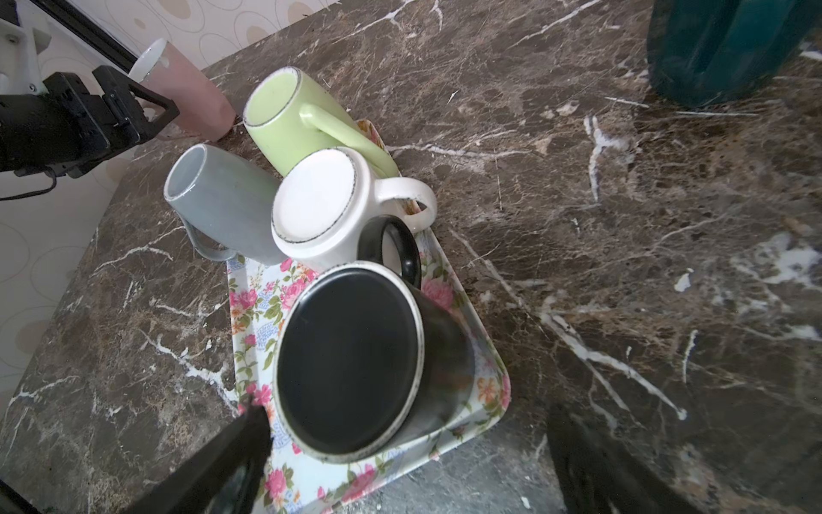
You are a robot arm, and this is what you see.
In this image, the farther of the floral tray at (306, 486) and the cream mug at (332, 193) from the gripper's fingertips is the floral tray.
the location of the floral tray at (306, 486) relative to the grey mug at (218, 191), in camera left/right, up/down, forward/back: 7.8 cm right, 20.8 cm down and 1.9 cm back
